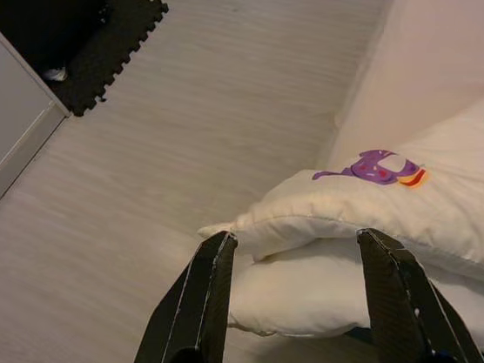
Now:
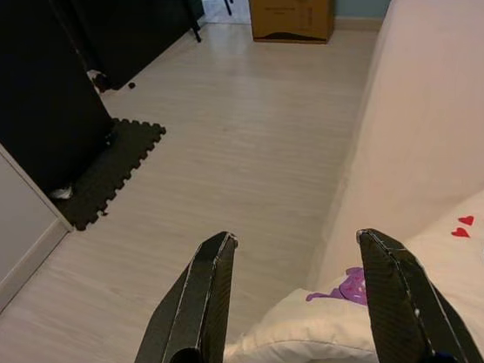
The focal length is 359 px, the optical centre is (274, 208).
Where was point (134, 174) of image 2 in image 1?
[133, 57]
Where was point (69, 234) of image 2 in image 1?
[66, 120]
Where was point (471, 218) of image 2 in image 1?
out of view
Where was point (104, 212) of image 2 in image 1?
[103, 98]
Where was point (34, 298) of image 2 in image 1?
[35, 181]
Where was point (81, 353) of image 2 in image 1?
[85, 236]
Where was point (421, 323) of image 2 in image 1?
on the gripper
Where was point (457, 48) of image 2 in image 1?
out of view
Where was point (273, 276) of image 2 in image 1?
[279, 172]
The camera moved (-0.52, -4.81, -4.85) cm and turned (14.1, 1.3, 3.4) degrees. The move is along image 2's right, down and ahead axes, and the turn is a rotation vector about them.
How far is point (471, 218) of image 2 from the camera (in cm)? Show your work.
Same point in image 1: out of view, so can't triangulate
Depth by eye: about 49.1 cm
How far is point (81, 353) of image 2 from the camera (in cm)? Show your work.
Same point in image 1: (85, 236)
Lens distortion: small
Without the rotation = (85, 236) rotated by (-14.1, -1.3, -3.4) degrees = (68, 342)
Shift in x = 68 - 81 = -13 px
Pixels from centre = 68 - 274 = -206 px
Depth = (focal length * move right - pixels from centre * move ahead) / shift = (359 * (-0.52) - (-206) * (-4.85)) / (-13) = (-186.68 - 999.1) / (-13) = -1185.78 / (-13) = 91.2 cm
